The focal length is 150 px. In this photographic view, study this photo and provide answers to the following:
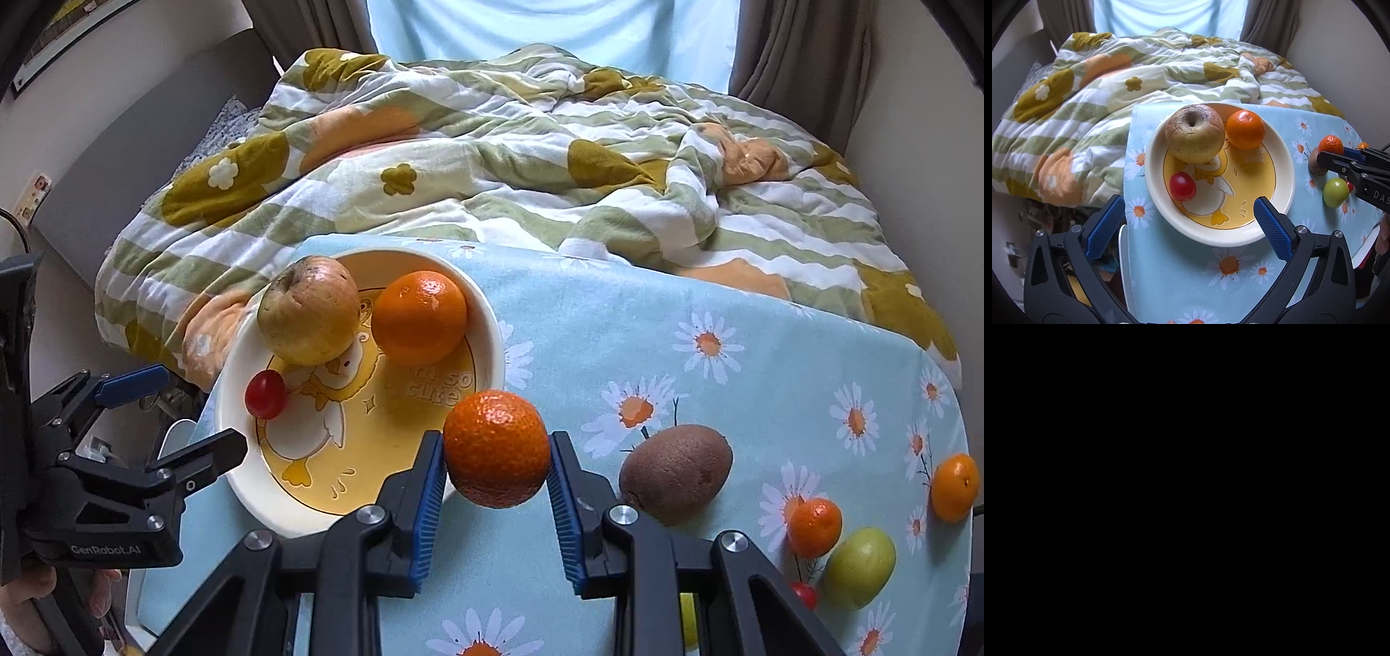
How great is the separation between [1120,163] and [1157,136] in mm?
240

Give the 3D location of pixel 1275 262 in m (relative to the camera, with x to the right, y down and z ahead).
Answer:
(0.118, 0.150, 0.146)

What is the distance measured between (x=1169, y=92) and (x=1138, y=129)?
366mm

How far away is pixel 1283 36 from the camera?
884 millimetres

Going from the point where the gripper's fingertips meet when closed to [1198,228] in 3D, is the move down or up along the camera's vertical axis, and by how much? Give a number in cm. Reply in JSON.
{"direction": "down", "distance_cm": 4.8}

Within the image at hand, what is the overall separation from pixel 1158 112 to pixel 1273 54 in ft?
3.740

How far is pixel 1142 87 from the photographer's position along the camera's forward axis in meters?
0.535

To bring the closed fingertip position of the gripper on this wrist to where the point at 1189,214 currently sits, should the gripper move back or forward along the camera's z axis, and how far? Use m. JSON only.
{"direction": "forward", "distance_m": 0.040}

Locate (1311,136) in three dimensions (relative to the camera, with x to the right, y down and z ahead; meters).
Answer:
(0.277, -0.037, 0.265)

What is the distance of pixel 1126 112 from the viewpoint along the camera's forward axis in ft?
1.603

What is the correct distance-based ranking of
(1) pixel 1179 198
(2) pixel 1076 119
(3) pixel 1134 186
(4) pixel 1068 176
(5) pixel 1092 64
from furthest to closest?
(5) pixel 1092 64
(2) pixel 1076 119
(4) pixel 1068 176
(3) pixel 1134 186
(1) pixel 1179 198

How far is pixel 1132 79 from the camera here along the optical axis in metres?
0.516

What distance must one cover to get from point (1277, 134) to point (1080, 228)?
25.2cm

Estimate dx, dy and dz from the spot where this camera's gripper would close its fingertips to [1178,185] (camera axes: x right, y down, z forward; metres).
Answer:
(-0.012, 0.001, 0.033)

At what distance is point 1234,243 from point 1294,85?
929mm

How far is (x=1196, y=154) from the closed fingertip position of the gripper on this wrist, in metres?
0.046

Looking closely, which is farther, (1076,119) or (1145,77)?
(1145,77)

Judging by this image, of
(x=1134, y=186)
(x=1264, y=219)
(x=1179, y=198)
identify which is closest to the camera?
(x=1264, y=219)

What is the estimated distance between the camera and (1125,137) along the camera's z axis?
15.13 inches

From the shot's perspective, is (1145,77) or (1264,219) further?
(1145,77)

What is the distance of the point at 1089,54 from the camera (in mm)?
547

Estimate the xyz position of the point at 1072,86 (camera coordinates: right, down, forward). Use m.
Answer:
(-0.501, -0.283, 0.463)

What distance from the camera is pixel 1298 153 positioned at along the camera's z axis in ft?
0.776

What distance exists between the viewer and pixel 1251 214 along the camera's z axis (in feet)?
0.570

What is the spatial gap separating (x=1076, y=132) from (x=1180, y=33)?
2.988ft

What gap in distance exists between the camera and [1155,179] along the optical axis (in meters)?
0.170

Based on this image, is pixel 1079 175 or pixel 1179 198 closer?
pixel 1179 198
